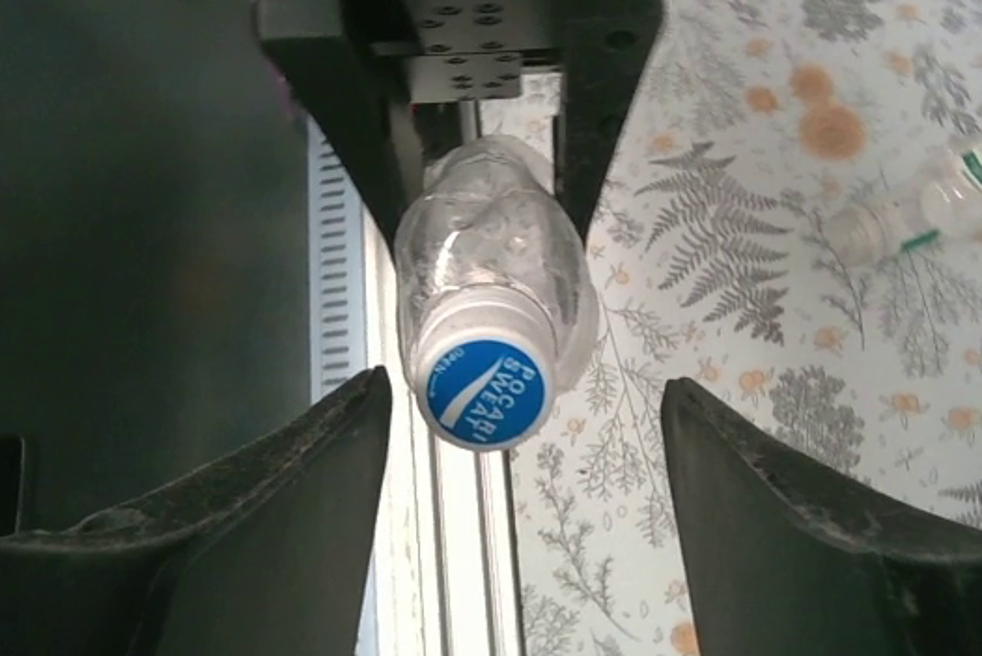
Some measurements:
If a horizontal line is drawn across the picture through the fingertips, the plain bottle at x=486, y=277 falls above it.
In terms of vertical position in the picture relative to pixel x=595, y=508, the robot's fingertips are further up.
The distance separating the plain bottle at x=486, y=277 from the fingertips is 3.7 centimetres.
